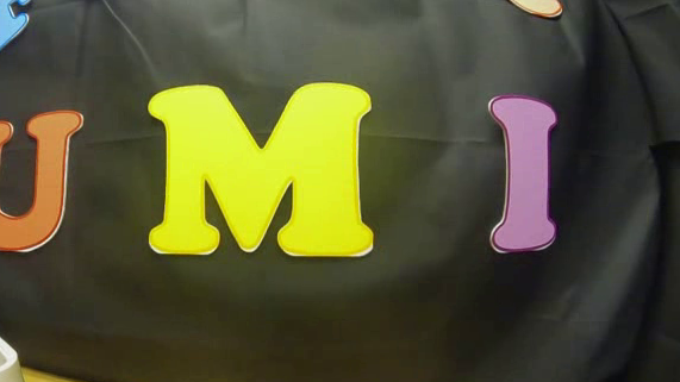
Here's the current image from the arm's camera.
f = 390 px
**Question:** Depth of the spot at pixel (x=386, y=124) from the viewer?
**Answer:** 23.8 inches

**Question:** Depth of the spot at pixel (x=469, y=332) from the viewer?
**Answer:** 24.3 inches

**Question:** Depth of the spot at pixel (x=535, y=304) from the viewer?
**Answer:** 24.7 inches

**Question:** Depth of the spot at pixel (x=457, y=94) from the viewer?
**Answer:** 24.6 inches

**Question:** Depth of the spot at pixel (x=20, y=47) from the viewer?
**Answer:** 22.7 inches

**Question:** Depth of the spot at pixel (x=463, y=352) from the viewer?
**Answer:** 24.5 inches

